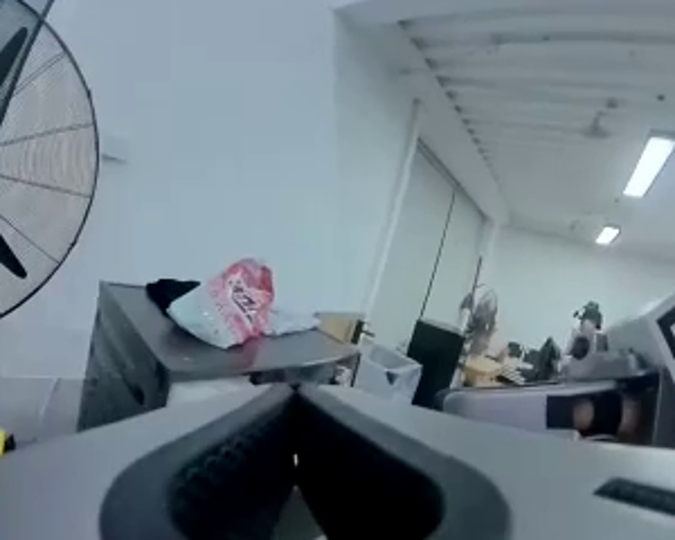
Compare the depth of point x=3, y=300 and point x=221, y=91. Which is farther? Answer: point x=221, y=91
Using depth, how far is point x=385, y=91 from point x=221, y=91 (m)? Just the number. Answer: 1.40
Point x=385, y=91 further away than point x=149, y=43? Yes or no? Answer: Yes
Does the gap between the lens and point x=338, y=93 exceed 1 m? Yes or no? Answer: Yes
